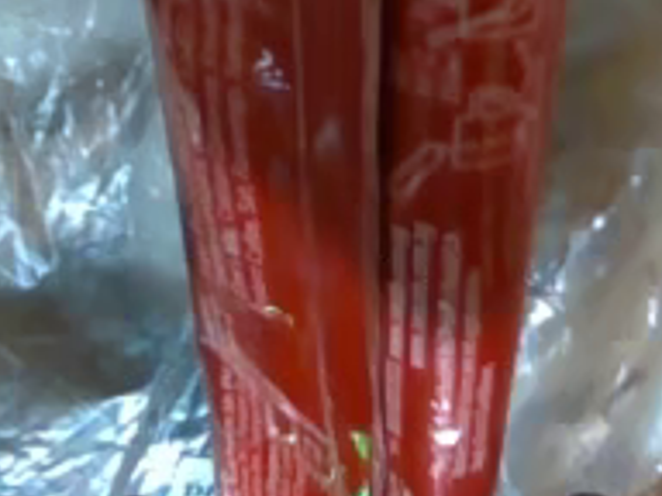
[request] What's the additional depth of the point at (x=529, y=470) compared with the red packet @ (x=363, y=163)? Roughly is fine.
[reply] Depth difference is 4 cm.
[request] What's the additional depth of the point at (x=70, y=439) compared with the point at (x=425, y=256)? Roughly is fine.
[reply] Depth difference is 5 cm.
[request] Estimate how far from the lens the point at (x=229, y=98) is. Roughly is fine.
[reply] It's 7 cm away.
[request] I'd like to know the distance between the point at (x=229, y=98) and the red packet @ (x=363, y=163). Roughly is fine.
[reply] Looks like 1 cm.
